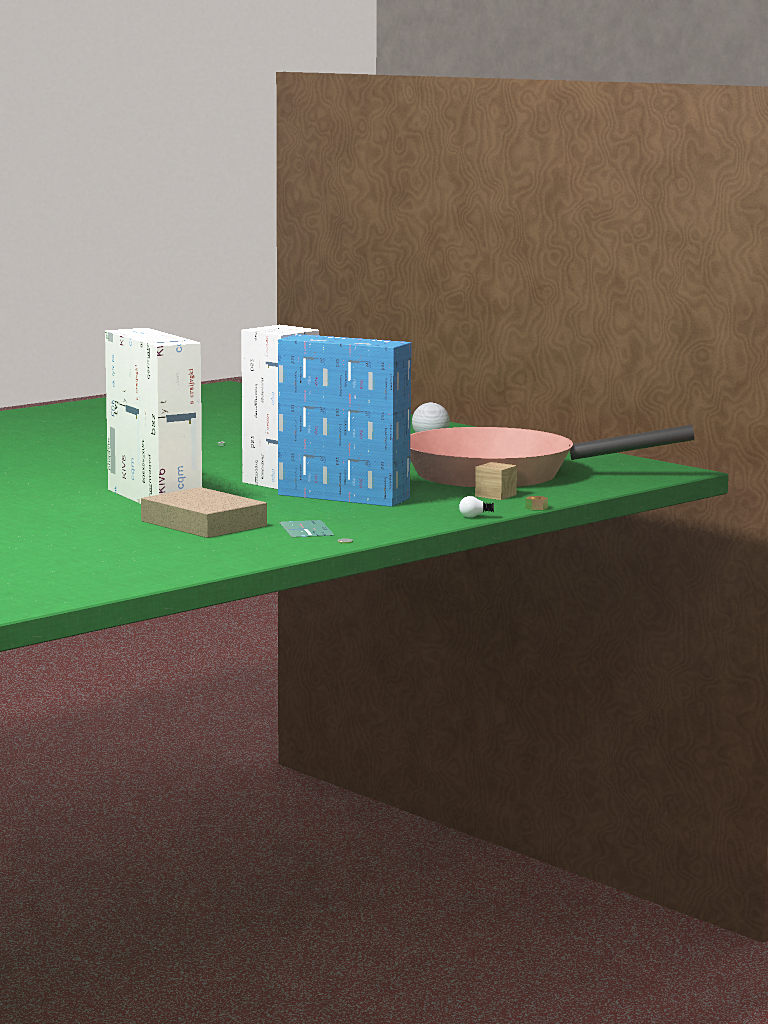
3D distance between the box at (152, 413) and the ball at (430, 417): 0.61 metres.
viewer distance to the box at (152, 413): 2.84 metres.
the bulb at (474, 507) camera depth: 2.82 metres.
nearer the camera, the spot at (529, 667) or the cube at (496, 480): The cube at (496, 480).
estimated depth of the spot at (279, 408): 2.94 metres.
